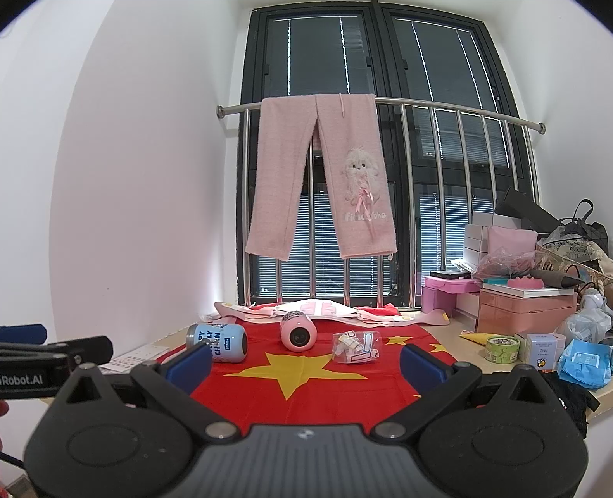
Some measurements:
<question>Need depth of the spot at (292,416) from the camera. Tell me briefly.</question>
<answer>From the viewpoint of this photo, the spot at (292,416) is 32.9 cm away.</answer>
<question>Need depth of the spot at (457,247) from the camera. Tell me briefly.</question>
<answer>From the viewpoint of this photo, the spot at (457,247) is 103.7 cm away.</answer>
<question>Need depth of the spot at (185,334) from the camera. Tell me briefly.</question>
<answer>From the viewpoint of this photo, the spot at (185,334) is 74.4 cm away.</answer>
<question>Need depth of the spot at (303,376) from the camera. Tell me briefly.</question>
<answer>From the viewpoint of this photo, the spot at (303,376) is 46.1 cm away.</answer>
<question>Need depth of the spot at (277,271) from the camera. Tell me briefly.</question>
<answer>From the viewpoint of this photo, the spot at (277,271) is 107.4 cm away.</answer>
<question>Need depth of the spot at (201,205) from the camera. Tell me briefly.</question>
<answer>From the viewpoint of this photo, the spot at (201,205) is 98.5 cm away.</answer>
